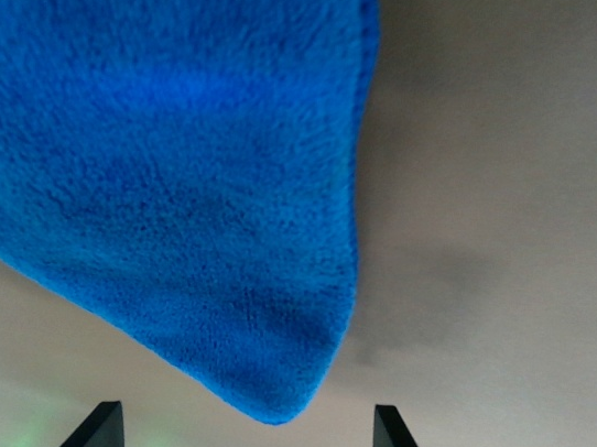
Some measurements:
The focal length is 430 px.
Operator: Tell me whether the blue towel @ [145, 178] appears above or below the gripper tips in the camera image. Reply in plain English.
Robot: The blue towel @ [145, 178] appears above the gripper tips in the camera image.
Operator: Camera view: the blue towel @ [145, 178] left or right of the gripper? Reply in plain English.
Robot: With the gripper as reference, the blue towel @ [145, 178] sits to the left.
